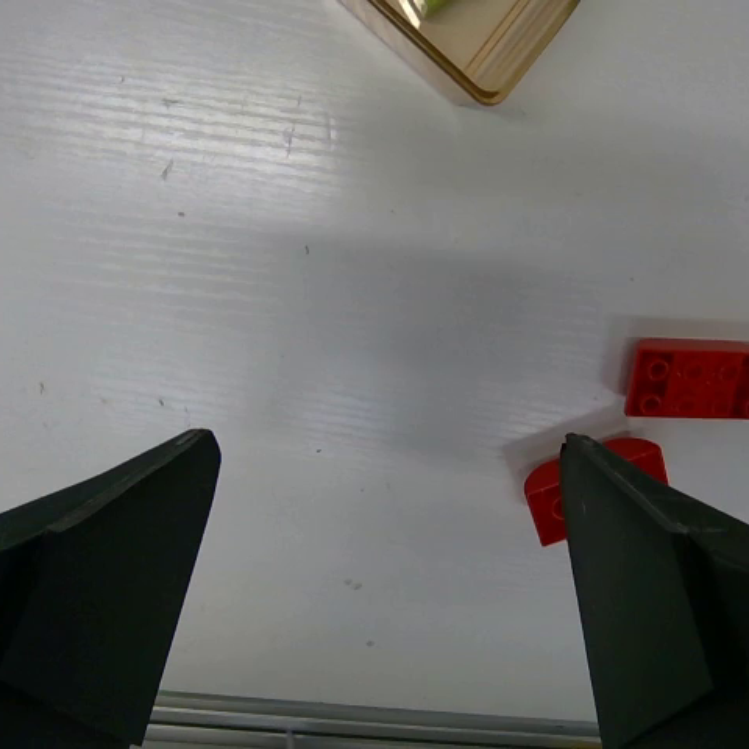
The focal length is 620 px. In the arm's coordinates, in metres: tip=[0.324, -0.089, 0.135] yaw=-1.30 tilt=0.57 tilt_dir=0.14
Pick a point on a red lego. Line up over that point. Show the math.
Red lego: pixel (685, 378)
Going straight down, the gripper lands at: (367, 330)
Offset right in the picture ~ 0.136 m
Offset up in the picture ~ -0.018 m
Picture right, in the arm's axes = (cos(yaw), sin(yaw)) = (cos(-1.30), sin(-1.30)) = (0.267, -0.964)
Picture up, in the arm's axes = (-sin(yaw), cos(yaw)) = (0.964, 0.267)
Move = offset right * picture right + offset up * picture up = 0.136 * (0.267, -0.964) + (-0.018) * (0.964, 0.267) = (0.019, -0.136) m
Target = tip + move = (0.324, -0.089) + (0.019, -0.136) = (0.343, -0.225) m
Distance to move = sqrt(0.019**2 + (-0.136)**2) = 0.137 m
Lined up before the move (within 0.02 m)? 0.137 >= 0.02, so no
